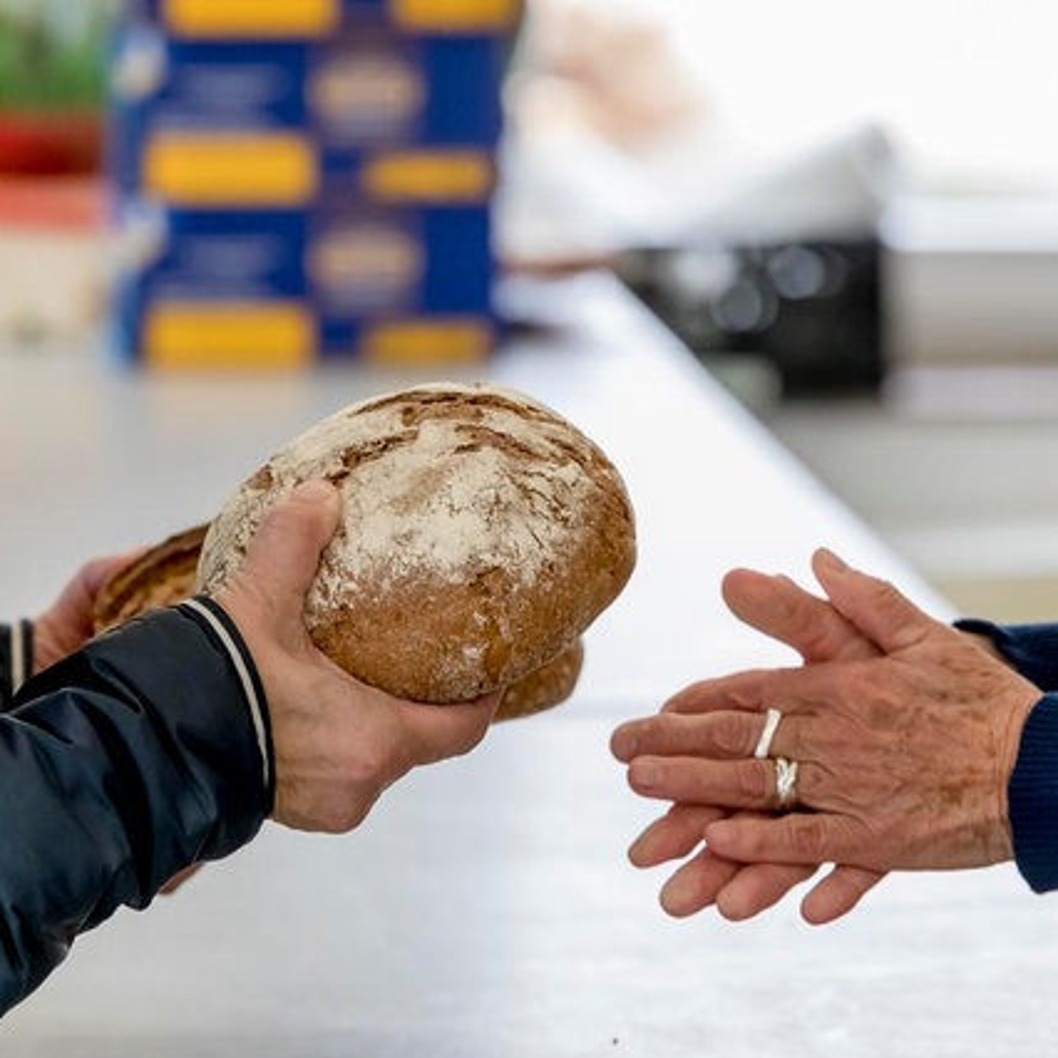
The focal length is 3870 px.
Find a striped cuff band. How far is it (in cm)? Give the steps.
Pixel: (244, 674)
Opposite edges: (204, 597), (269, 788)
Span in the image = sqrt((269 - 204)^2 + (788 - 597)^2) = 202 px
True span: about 10.0 cm
Depth = focal length * true span / span in the image = 3870 * 10.0 / 202 = 191.6 cm
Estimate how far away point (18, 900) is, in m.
1.818
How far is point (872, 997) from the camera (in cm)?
222.0
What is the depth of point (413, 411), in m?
2.124
